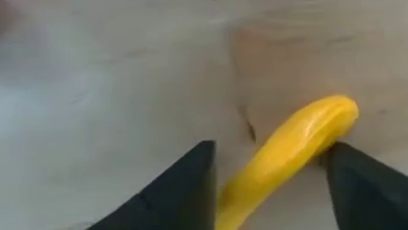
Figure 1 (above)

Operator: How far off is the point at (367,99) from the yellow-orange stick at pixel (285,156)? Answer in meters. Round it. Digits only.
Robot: 0.03
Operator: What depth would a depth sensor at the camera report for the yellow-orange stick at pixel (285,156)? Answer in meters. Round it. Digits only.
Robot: 0.10
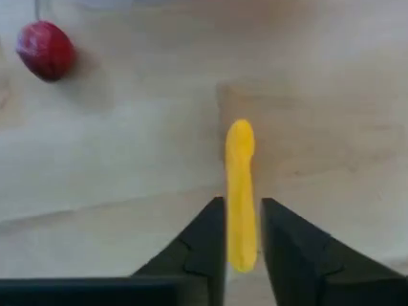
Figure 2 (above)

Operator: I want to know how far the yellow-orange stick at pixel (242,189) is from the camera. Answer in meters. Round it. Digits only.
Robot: 0.13
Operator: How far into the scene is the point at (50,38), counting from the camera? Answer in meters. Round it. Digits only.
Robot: 0.13
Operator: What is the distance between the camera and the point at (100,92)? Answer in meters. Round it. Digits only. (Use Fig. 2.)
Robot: 0.14
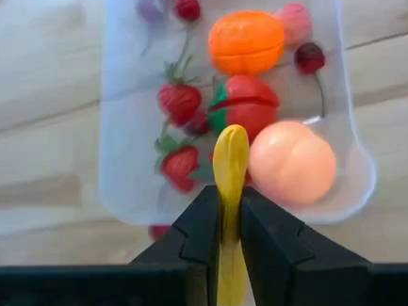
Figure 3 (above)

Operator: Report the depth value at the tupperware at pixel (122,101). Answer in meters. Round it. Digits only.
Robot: 0.27
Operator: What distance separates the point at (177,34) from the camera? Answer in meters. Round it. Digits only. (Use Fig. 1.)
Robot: 0.11
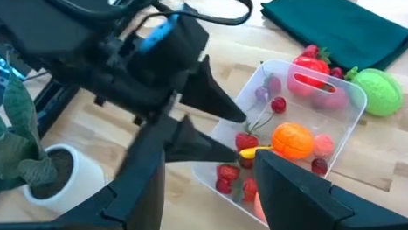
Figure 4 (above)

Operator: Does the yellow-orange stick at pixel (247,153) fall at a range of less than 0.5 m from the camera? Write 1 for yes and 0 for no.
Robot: 1
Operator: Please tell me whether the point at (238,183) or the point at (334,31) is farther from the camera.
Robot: point at (334,31)
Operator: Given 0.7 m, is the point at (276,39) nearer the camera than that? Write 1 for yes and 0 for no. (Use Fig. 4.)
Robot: 1
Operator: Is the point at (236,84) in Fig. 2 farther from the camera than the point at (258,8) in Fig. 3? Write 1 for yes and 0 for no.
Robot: 0
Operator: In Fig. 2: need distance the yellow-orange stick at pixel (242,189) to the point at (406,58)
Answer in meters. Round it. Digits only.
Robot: 0.08
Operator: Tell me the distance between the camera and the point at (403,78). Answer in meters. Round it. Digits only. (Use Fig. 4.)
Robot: 0.42
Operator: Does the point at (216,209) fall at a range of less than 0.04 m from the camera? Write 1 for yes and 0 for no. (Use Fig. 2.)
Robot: 0
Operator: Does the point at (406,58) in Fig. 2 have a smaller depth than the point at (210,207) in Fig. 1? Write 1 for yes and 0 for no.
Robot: 0
